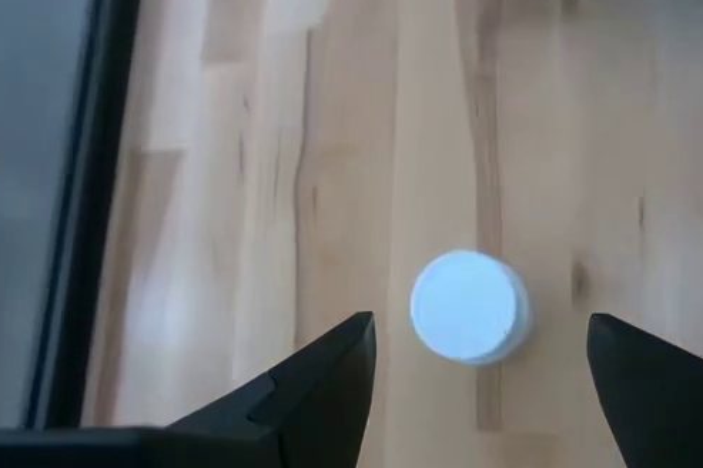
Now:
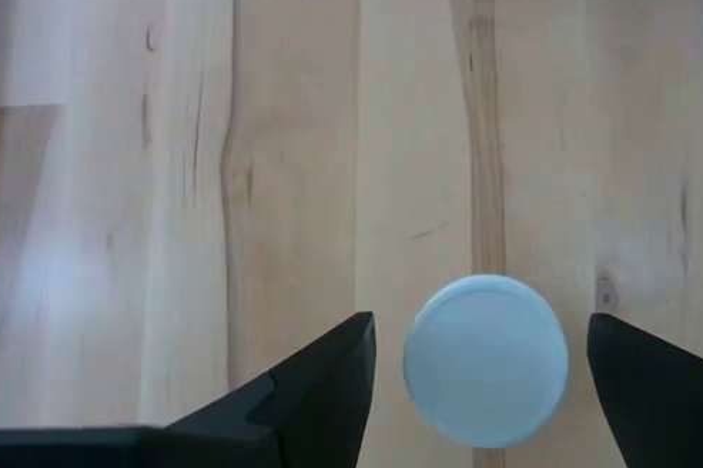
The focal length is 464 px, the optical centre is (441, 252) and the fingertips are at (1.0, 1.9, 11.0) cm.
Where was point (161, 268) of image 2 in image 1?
[250, 272]
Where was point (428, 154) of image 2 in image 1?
[445, 177]
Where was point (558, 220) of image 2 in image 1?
[542, 227]
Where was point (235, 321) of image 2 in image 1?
[301, 310]
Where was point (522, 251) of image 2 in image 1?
[515, 252]
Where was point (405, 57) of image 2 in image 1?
[429, 105]
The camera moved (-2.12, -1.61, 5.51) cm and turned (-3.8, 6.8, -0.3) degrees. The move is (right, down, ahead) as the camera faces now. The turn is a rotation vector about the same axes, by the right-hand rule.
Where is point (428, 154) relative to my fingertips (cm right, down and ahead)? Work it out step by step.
Match in image 1: (445, 177)
Lens distortion: small
With the camera's turn undone = (445, 177) rotated by (3.8, -6.8, 0.3) degrees = (390, 144)
Parallax in x = 390 - 428 = -38 px
Pixels from centre = 390 - 441 = -51 px
Depth = (focal length * move right - pixels from centre * move ahead) / parallax = (464 * (-2.12) - (-51) * 5.51) / (-38) = (-983.68 - (-281.01)) / (-38) = -702.67 / (-38) = 18.5 cm
Right of the camera = (x - centre x) * depth / focal length = (428 - 441) * 18.5 / 464 = -0.5 cm
Down from the camera = (y - centre y) * depth / focal length = (154 - 252) * 18.5 / 464 = -3.9 cm
From the fingertips = (right, down, depth) - fingertips = (-0.5, -3.9, 18.5) - (1.0, 1.9, 11.0) = (-1.5, -5.8, 7.5) cm
Would closing now pinch that exact spot? no
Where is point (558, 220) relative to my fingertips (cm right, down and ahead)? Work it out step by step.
Match in image 1: (542, 227)
Lens distortion: small
With the camera's turn undone = (542, 227) rotated by (3.8, -6.8, 0.3) degrees = (486, 197)
Parallax in x = 486 - 558 = -72 px
Pixels from centre = 486 - 441 = 45 px
Depth = (focal length * move right - pixels from centre * move ahead) / parallax = (464 * (-2.12) - 45 * 5.51) / (-72) = (-983.68 - 247.95) / (-72) = -1231.63 / (-72) = 17.1 cm
Right of the camera = (x - centre x) * depth / focal length = (558 - 441) * 17.1 / 464 = 4.3 cm
Down from the camera = (y - centre y) * depth / focal length = (220 - 252) * 17.1 / 464 = -1.2 cm
From the fingertips = (right, down, depth) - fingertips = (4.3, -1.2, 17.1) - (1.0, 1.9, 11.0) = (3.3, -3.1, 6.1) cm
Would closing now pinch that exact spot? no
